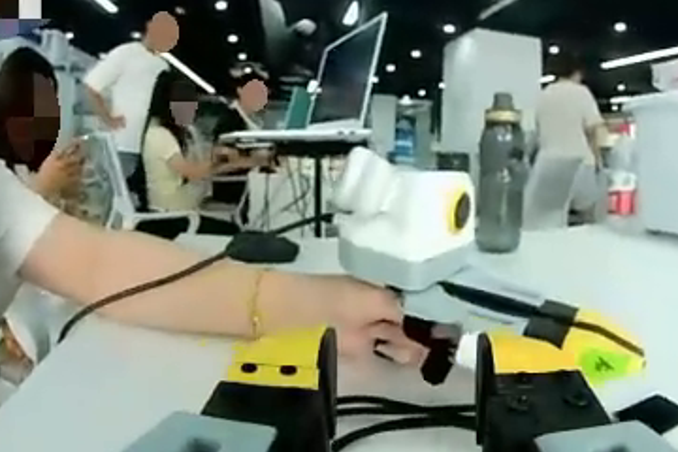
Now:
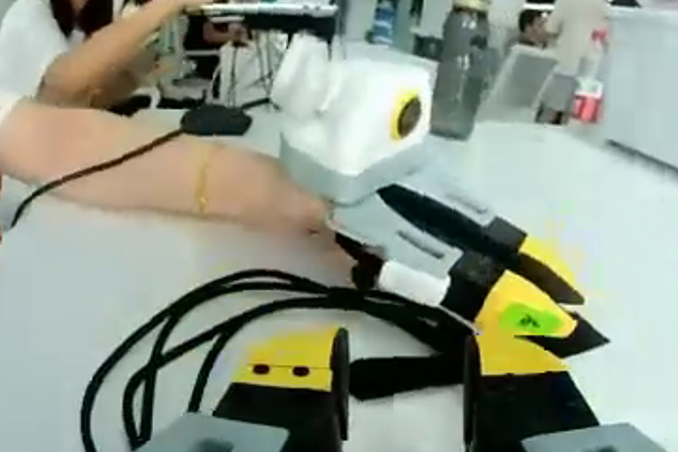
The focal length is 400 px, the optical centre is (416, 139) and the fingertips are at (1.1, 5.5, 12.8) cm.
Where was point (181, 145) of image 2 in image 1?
[228, 268]
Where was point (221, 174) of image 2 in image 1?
[272, 294]
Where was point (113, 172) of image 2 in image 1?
[160, 292]
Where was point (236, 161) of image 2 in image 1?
[287, 282]
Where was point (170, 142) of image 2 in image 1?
[215, 264]
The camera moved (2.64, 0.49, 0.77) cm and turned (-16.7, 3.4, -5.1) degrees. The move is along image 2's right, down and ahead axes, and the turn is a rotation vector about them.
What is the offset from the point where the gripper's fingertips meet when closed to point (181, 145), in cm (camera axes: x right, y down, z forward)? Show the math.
In image 1: (228, 268)
Lens distortion: too large to triangulate
Depth by eye ≈ 25.4 cm
Right of the camera ≈ -17.1 cm
Down from the camera ≈ 0.5 cm
From the fingertips = (right, down, depth) - fingertips = (-17.1, 0.5, 25.4) - (1.1, 5.5, 12.8) = (-18.2, -5.0, 12.6) cm
Between the fingers? no
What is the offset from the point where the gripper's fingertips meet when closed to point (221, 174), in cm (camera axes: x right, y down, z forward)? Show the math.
In image 1: (272, 294)
Lens distortion: too large to triangulate
Depth by eye ≈ 25.2 cm
Right of the camera ≈ -13.5 cm
Down from the camera ≈ 2.4 cm
From the fingertips = (right, down, depth) - fingertips = (-13.5, 2.4, 25.2) - (1.1, 5.5, 12.8) = (-14.6, -3.1, 12.4) cm
Between the fingers? no
